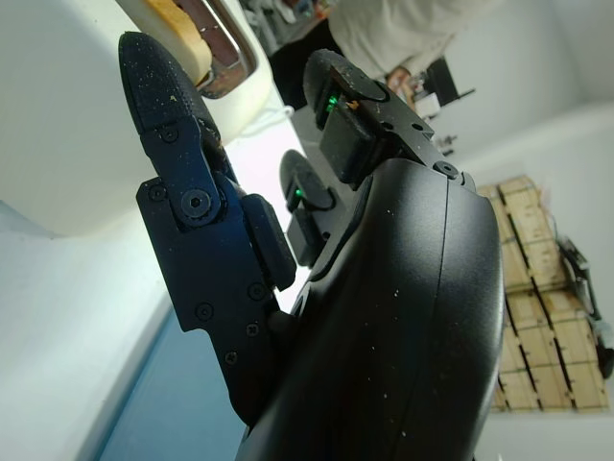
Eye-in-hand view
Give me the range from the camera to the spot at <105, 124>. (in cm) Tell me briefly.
12.8 cm from the camera.
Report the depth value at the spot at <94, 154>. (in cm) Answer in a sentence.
Its depth is about 14.2 cm.
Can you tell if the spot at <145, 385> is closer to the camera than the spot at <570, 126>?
yes
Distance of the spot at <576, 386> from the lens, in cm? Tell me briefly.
About 258.6 cm.
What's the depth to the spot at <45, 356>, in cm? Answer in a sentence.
I'd say 16.8 cm.
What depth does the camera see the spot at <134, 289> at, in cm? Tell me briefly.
About 22.5 cm.
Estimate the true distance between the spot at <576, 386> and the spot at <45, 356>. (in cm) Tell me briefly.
About 393.5 cm.
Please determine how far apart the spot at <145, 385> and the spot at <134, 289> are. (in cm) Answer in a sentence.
It's about 7.0 cm.
